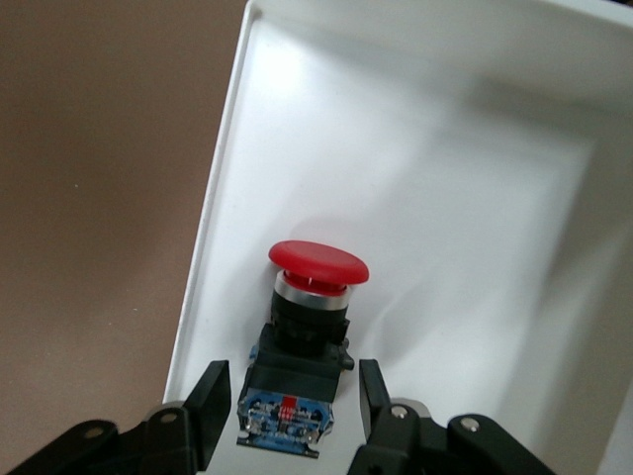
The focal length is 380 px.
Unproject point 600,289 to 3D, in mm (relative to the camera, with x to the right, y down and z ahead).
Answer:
(117, 21, 158)

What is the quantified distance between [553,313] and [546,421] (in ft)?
0.167

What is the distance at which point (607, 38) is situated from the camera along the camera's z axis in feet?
0.444

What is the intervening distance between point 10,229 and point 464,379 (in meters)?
0.345

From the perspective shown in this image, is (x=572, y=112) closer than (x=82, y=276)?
Yes

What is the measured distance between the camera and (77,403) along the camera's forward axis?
0.331m

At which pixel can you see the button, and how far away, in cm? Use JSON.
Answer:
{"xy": [318, 261], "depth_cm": 13.9}

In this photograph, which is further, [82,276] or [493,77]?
[82,276]

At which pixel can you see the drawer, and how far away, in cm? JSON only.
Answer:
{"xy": [445, 188], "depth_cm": 15.6}

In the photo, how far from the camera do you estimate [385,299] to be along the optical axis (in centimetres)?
16.7

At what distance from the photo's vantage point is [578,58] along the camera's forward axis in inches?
5.53

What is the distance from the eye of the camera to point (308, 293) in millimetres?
137

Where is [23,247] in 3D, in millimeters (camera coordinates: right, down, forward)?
(-238, 7, 306)

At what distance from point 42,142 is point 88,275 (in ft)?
0.360

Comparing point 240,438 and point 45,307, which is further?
point 45,307

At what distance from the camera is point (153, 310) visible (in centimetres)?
32.0

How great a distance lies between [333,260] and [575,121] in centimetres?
11.4

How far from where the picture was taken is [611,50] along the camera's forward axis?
0.457ft

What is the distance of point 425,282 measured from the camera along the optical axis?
165 millimetres
